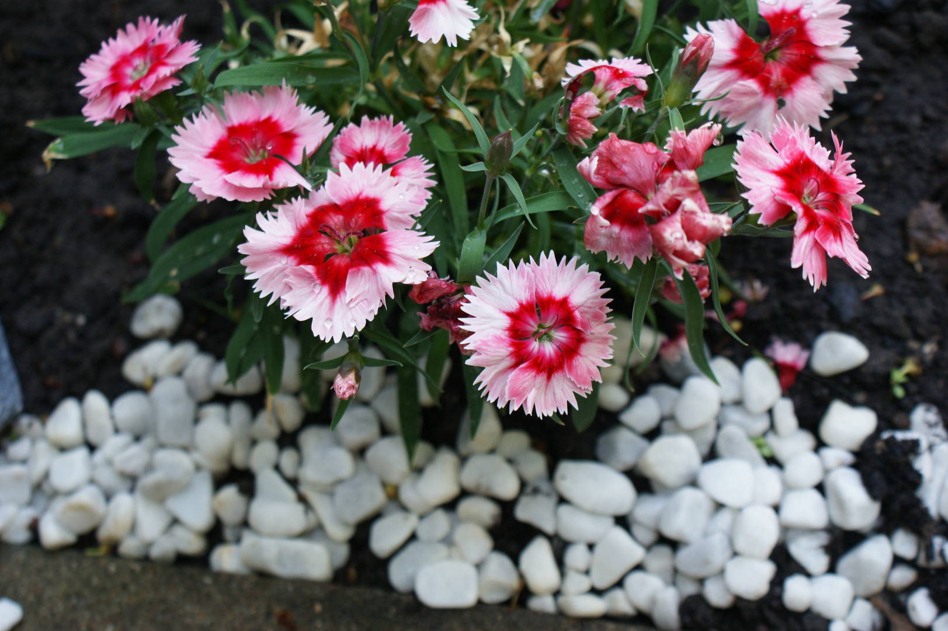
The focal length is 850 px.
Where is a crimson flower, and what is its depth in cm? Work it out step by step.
Position in the image: (804, 196)
Edges: (759, 133), (863, 277)
Span in the image = √((863 − 759)² + (277 − 133)²) = 178 px
Real span ≈ 3.5 cm
Distance = focal length × real span / span in the image = 850 × 3.5 / 178 = 16.7 cm
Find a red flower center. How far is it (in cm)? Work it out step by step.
Position in the image: (339, 241)
Edges: (286, 262), (381, 218)
Span in the image = √((381 − 286)² + (262 − 218)²) = 105 px
Real span ≈ 2.1 cm
Distance = focal length × real span / span in the image = 850 × 2.1 / 105 = 17.0 cm
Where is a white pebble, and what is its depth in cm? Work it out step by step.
Position in the image: (671, 461)
Edges: (638, 469), (700, 454)
Span in the image = √((700 − 638)² + (469 − 454)²) = 64 px
Real span ≈ 1.9 cm
Distance = focal length × real span / span in the image = 850 × 1.9 / 64 = 25.2 cm
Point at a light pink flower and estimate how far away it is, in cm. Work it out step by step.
Position in the image: (339, 250)
Edges: (257, 290), (422, 207)
Span in the image = √((422 − 257)² + (290 − 207)²) = 185 px
Real span ≈ 3.7 cm
Distance = focal length × real span / span in the image = 850 × 3.7 / 185 = 17.0 cm
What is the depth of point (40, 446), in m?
0.28
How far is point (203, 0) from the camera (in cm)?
32.8
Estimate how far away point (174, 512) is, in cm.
26.7
